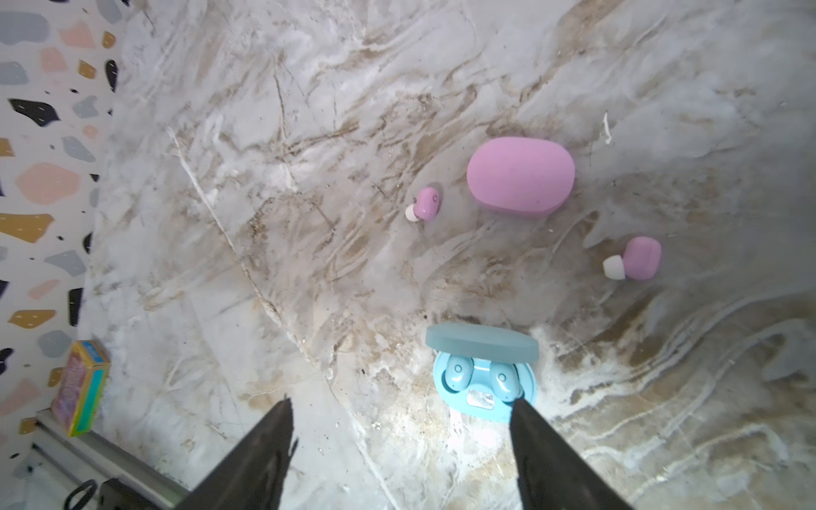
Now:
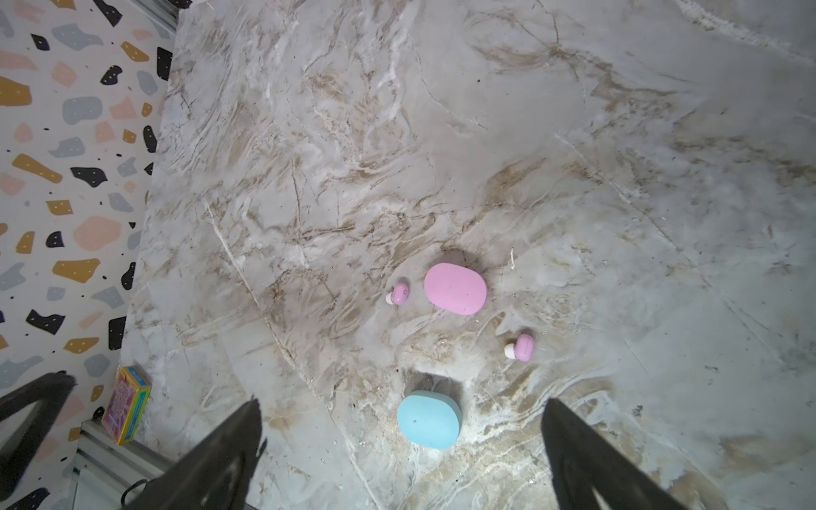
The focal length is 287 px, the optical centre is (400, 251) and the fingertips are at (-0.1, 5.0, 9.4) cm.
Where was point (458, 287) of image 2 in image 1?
[526, 169]
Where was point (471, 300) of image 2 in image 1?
[549, 186]
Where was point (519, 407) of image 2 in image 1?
[632, 358]
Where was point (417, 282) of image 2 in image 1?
[451, 187]
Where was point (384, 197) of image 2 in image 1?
[399, 78]
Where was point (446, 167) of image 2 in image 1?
[491, 17]
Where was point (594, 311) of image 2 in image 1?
[768, 188]
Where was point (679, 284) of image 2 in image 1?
out of view
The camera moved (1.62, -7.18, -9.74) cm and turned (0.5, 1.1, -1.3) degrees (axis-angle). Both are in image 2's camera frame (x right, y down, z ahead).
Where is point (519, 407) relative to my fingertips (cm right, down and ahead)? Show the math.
Match in image 1: (632, 358)
Lens distortion: small
Without the rotation = (632, 358) rotated by (-0.5, -1.1, 1.3) degrees = (621, 364)
Shift in x = 621 - 519 = 102 px
Pixels from centre = 621 - 400 = 221 px
Depth = (focal length × move right - pixels from centre × move ahead) / shift = (287 × 1.62 - 221 × (-9.74)) / 102 = (464.94 - (-2152.54)) / 102 = 2617.48 / 102 = 25.7 cm
Right of the camera ≈ 10.7 cm
Down from the camera ≈ 13.1 cm
From the fingertips = (right, down, depth) - fingertips = (10.7, 13.1, 25.7) - (-0.1, 5.0, 9.4) = (10.8, 8.1, 16.3) cm
Is that point where the fingertips would close? no
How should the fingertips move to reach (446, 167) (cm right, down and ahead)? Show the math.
Match in image 1: (491, 17)
Lens distortion: small
Without the rotation = (491, 17) rotated by (-0.5, -1.1, 1.3) degrees = (490, 25)
Shift in y = 25 - 167 = -142 px
Pixels from centre = 25 - 251 = -226 px
Depth = (focal length × move down - pixels from centre × move ahead) / shift = (287 × (-7.18) - (-226) × (-9.74)) / (-142) = (-2060.66 - 2201.24) / (-142) = -4261.9 / (-142) = 30.0 cm
Right of the camera ≈ 4.8 cm
Down from the camera ≈ -8.3 cm
From the fingertips = (right, down, depth) - fingertips = (4.8, -8.3, 30.0) - (-0.1, 5.0, 9.4) = (4.9, -13.3, 20.6) cm
Is that point where the fingertips would close? no
